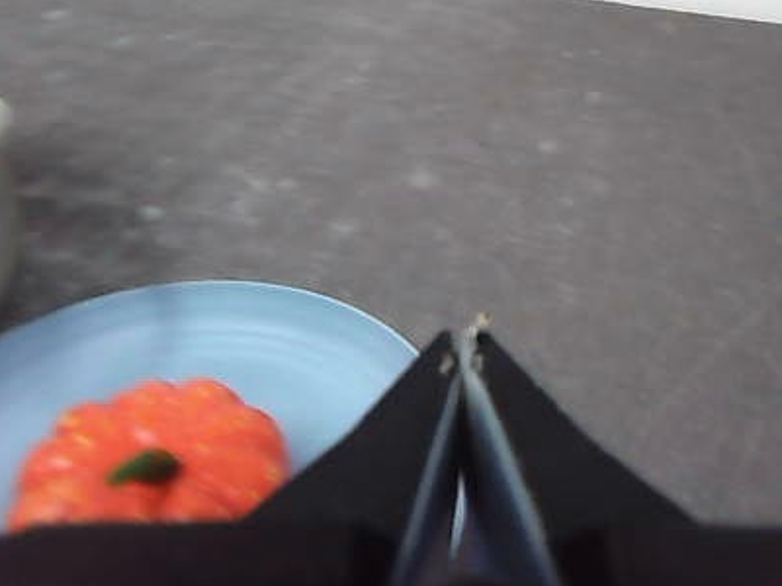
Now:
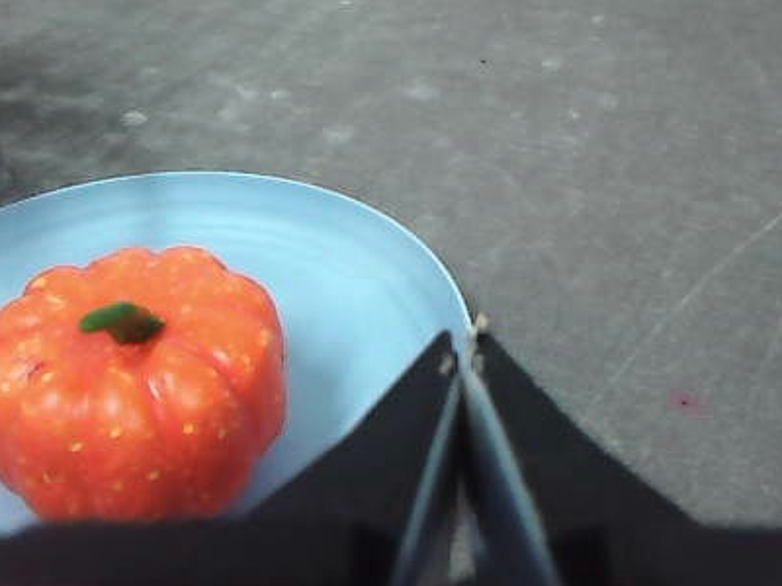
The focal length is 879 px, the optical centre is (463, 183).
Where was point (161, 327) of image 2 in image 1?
[179, 467]
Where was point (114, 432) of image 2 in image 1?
hidden
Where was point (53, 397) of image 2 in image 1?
hidden
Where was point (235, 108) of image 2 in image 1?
[246, 200]
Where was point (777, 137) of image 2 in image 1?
[760, 225]
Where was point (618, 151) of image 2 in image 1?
[608, 242]
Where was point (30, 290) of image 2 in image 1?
[60, 429]
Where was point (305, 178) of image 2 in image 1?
[312, 275]
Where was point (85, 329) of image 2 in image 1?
[110, 480]
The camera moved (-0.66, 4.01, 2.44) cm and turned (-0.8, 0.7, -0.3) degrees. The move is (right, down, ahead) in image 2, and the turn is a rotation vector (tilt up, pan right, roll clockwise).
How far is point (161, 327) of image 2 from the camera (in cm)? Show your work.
Match in image 1: (179, 467)
Lens distortion: small
With the camera's turn undone = (179, 467) rotated by (0.8, -0.7, 0.3) degrees = (167, 453)
Disparity in y = 453 - 327 = 126 px
Pixels from centre = 453 - 183 = 270 px
Depth = (focal length × move down - pixels from centre × move ahead) / disparity = (879 × 4.01 - 270 × 2.44) / 126 = (3524.79 - 658.8) / 126 = 2865.99 / 126 = 22.7 cm
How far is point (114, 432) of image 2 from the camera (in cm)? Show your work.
Match in image 1: hidden, so can't triangulate
Estimated depth ≈ 21.0 cm
